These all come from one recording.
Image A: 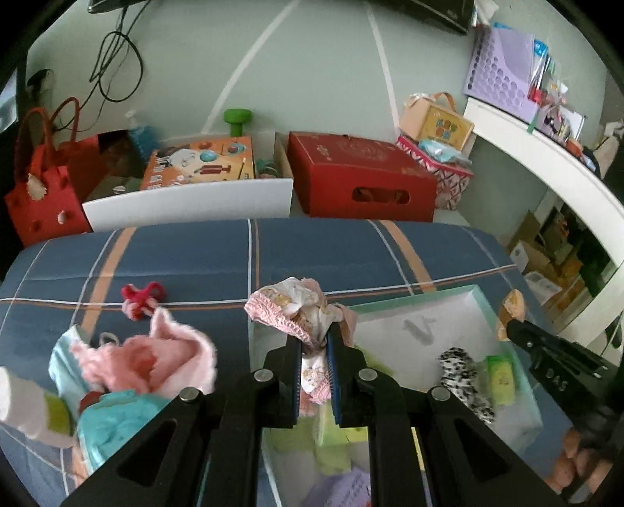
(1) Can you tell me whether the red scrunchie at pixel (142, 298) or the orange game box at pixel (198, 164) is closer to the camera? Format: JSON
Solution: {"result": "red scrunchie"}
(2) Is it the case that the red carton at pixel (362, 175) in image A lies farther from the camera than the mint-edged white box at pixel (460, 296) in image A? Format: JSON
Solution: {"result": true}
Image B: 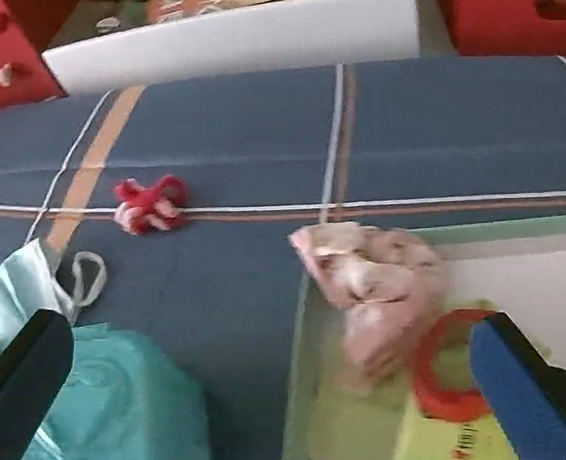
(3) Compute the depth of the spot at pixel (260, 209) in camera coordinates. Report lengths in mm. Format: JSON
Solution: {"result_mm": 319}
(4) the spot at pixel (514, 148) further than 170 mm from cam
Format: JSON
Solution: {"result": true}
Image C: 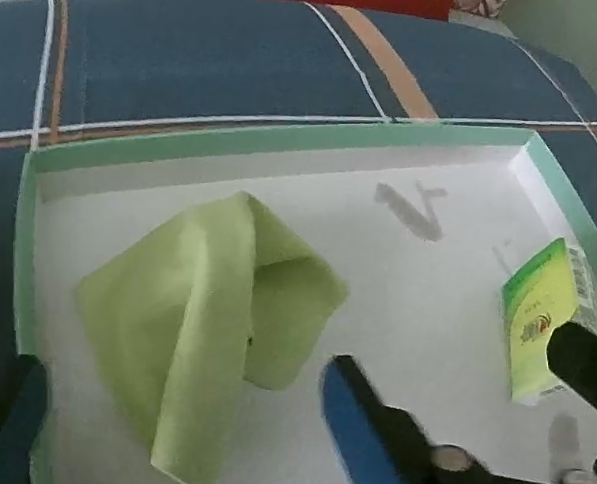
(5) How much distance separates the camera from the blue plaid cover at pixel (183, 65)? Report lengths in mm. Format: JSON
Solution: {"result_mm": 268}
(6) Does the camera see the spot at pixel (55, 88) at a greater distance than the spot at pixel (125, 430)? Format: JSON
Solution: {"result": true}
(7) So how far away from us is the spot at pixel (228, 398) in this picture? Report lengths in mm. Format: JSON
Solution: {"result_mm": 134}
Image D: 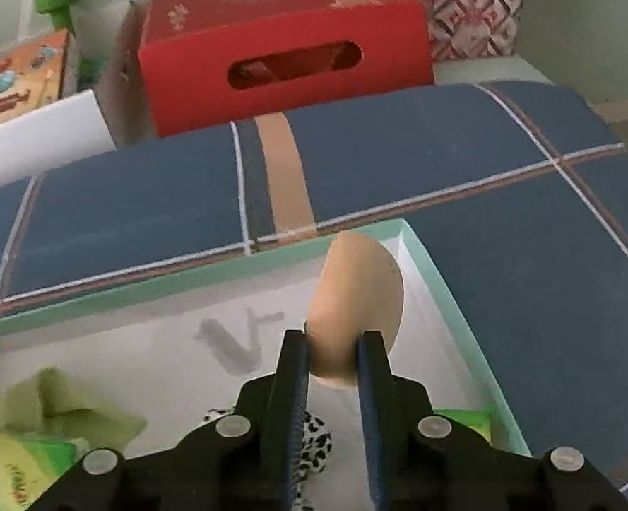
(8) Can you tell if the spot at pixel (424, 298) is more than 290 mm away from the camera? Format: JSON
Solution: {"result": false}
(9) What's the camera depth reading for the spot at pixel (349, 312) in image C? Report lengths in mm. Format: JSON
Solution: {"result_mm": 205}
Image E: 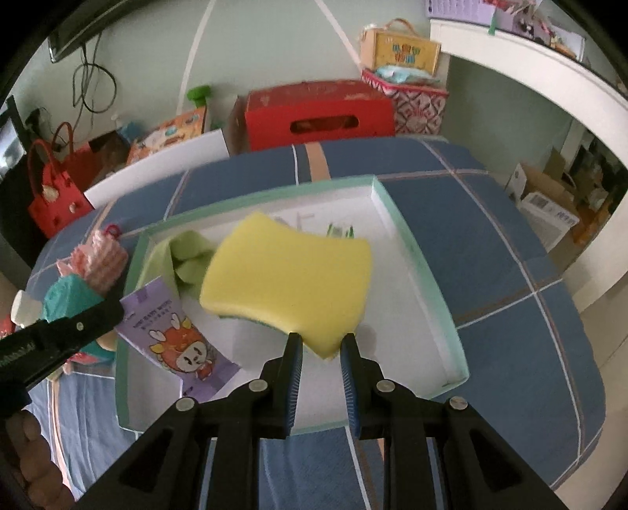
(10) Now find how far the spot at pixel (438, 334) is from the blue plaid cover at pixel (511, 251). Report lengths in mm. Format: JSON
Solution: {"result_mm": 157}
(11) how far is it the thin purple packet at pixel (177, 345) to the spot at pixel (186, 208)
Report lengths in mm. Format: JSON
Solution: {"result_mm": 232}
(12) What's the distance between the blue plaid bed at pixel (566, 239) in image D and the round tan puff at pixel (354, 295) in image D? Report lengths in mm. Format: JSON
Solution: {"result_mm": 197}
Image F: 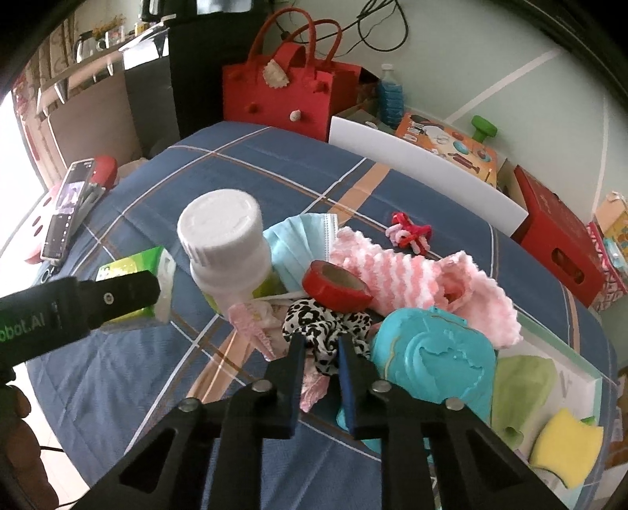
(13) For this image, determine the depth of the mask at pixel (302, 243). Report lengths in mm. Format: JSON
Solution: {"result_mm": 216}
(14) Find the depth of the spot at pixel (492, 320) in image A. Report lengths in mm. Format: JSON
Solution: {"result_mm": 242}
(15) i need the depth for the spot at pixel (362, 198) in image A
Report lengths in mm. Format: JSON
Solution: {"result_mm": 476}
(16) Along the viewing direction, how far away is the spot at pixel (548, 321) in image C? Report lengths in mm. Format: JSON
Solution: {"result_mm": 193}
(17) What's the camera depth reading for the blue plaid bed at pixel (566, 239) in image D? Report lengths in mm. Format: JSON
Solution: {"result_mm": 248}
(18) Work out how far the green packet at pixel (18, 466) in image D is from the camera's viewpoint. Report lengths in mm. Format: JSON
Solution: {"result_mm": 150}
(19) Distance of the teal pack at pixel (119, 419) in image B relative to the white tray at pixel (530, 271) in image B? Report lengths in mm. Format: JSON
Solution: {"result_mm": 221}
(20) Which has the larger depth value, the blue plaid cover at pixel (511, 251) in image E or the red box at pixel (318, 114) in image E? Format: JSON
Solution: {"result": "red box"}
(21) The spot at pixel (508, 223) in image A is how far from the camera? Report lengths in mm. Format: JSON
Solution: {"result_mm": 1101}
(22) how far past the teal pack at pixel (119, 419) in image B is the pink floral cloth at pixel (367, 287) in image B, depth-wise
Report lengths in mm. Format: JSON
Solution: {"result_mm": 41}
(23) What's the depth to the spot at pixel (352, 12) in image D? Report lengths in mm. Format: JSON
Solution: {"result_mm": 423}
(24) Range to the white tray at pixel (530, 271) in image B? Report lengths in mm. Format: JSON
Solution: {"result_mm": 244}
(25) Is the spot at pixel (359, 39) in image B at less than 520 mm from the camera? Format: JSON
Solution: {"result": true}
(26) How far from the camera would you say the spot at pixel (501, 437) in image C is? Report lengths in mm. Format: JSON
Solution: {"result_mm": 196}
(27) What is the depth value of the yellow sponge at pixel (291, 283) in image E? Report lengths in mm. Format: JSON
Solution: {"result_mm": 126}
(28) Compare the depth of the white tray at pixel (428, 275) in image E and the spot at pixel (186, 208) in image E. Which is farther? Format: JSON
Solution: {"result": "spot at pixel (186, 208) in image E"}
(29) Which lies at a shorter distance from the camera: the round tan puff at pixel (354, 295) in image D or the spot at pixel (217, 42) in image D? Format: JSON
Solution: {"result": "round tan puff at pixel (354, 295) in image D"}
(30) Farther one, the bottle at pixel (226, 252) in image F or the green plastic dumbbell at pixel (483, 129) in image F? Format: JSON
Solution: {"result": "green plastic dumbbell"}
